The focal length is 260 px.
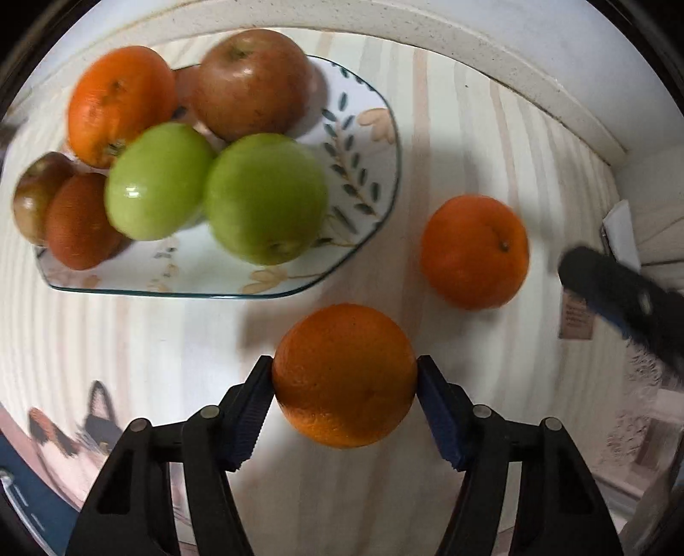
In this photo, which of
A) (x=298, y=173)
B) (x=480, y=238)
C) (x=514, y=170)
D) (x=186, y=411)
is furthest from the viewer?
(x=514, y=170)

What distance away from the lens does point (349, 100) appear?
12.8cm

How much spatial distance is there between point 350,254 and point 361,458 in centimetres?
12.4

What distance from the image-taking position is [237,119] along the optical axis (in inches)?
3.63

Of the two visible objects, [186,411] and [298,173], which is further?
[186,411]

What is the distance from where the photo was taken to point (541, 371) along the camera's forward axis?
16.3 cm

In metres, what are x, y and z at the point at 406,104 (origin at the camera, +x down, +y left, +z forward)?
(-0.138, -0.047, 0.156)

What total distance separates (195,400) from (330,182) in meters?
0.15

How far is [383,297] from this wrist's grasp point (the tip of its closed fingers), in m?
0.04

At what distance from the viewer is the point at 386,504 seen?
0.464 feet

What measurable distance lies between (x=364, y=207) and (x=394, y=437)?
0.14 metres

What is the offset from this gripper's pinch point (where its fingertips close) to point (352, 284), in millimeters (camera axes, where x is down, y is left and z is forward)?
(-38, -5, 14)

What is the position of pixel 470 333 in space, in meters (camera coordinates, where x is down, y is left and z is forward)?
(0.028, -0.082, 0.154)

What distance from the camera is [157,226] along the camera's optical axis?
9.2 centimetres

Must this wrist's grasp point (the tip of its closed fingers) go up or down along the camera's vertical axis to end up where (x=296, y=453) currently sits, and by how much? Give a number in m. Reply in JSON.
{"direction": "down", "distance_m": 0.064}

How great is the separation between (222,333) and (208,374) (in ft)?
0.09

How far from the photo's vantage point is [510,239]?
107 millimetres

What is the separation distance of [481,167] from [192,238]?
0.20m

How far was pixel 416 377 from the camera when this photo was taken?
0.340 ft

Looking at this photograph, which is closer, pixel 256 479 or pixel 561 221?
pixel 256 479

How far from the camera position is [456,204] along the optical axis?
0.389 feet

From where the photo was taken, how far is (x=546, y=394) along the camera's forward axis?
163mm

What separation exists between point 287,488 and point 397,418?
104mm

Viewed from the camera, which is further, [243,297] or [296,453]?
[296,453]

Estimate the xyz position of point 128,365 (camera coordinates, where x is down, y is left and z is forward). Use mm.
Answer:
(49, 141, 123)

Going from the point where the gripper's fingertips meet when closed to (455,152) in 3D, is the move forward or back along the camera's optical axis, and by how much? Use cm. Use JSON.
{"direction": "forward", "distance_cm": 2.8}

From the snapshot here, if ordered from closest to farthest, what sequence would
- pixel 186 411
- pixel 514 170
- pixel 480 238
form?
1. pixel 480 238
2. pixel 186 411
3. pixel 514 170
